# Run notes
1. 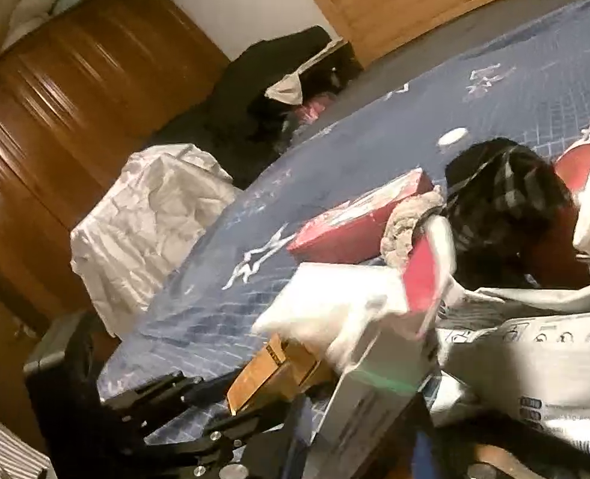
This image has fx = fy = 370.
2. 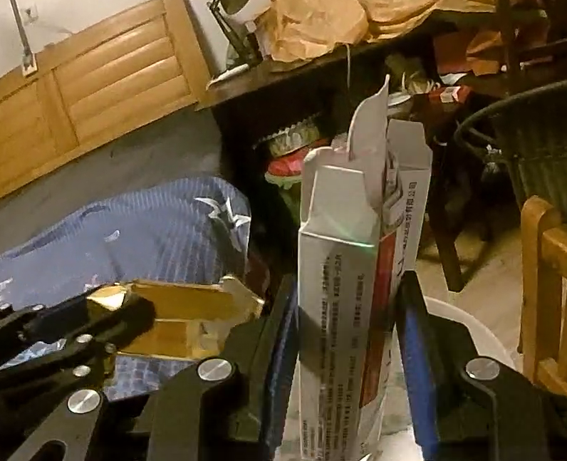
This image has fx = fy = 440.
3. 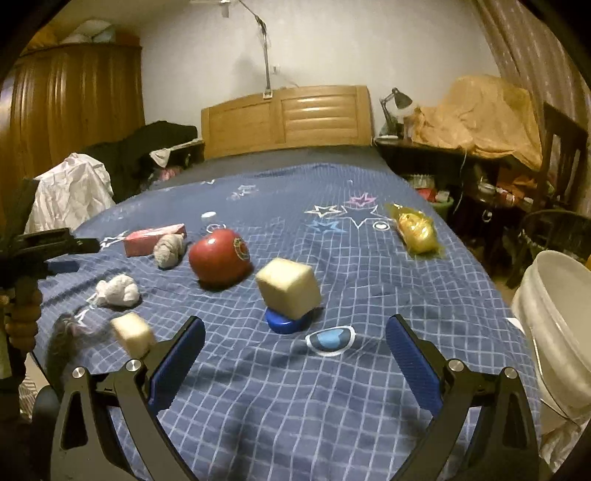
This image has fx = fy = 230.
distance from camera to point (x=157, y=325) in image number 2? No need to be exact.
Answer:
That's 22 centimetres.
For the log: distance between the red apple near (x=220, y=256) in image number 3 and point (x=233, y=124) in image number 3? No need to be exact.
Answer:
Best guess: 194 centimetres.
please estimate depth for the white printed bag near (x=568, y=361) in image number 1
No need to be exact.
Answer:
It's roughly 8 centimetres from the lens.
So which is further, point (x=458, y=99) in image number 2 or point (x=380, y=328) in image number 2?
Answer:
Point (x=458, y=99) in image number 2 is deeper.
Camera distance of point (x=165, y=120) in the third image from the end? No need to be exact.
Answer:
Depth: 206 centimetres.
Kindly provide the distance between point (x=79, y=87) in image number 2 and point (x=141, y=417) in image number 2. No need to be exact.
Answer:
It comes to 209 centimetres.
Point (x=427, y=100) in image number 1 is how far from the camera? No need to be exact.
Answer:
Maybe 61 centimetres.
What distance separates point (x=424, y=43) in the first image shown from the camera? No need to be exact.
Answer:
Approximately 128 centimetres.
